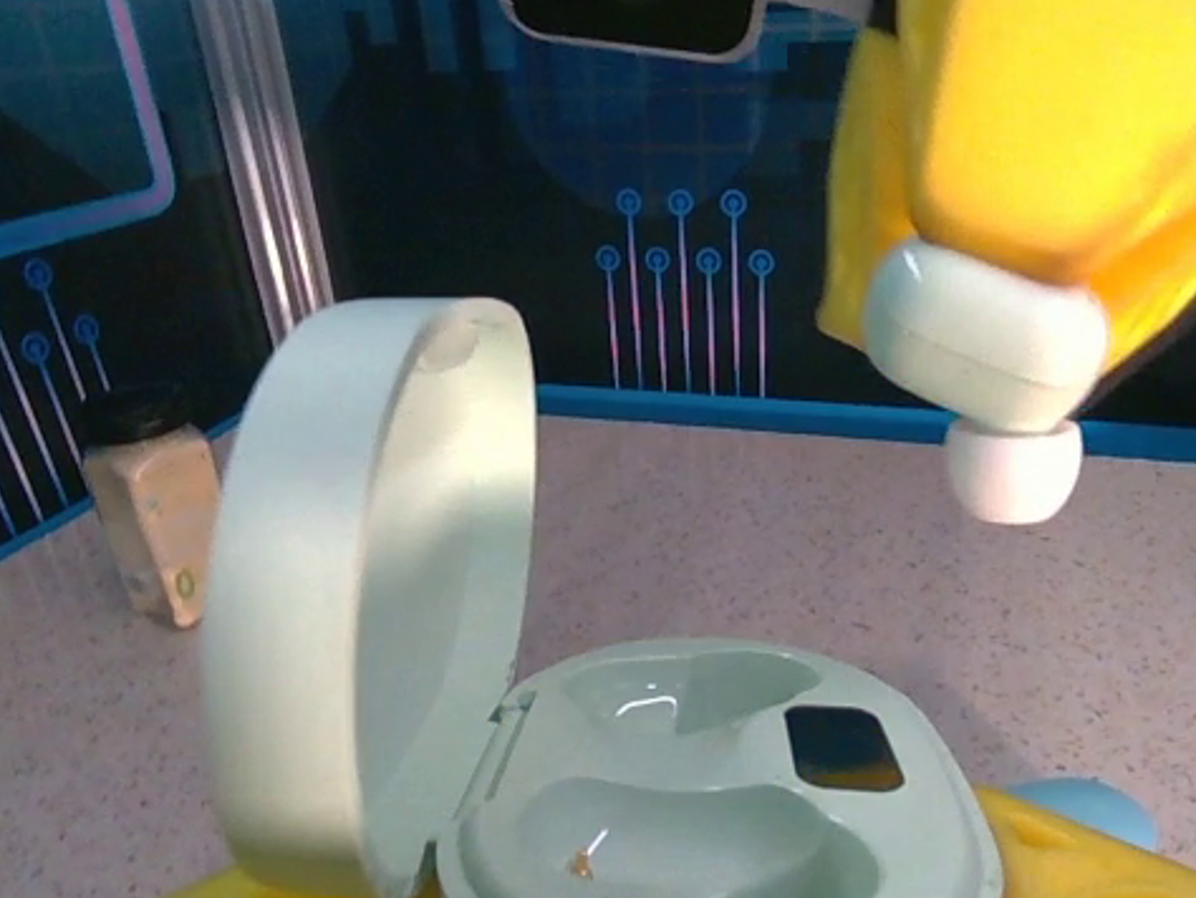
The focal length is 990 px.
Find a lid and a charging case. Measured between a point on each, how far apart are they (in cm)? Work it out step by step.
Lid: at (339, 541), depth ≈ 4.9 cm
Charging case: at (710, 856), depth ≈ 6.7 cm
Gap in the image plane ≈ 2.9 cm
Depth gap = 6.7 − 4.9 = 1.8 cm
Straight-line distance = √(gap in the image plane² + depth gap²) = √(2.9² + 1.8²) = 3.4 cm
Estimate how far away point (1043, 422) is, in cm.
8.6
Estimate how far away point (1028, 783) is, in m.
0.34
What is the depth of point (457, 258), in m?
0.72
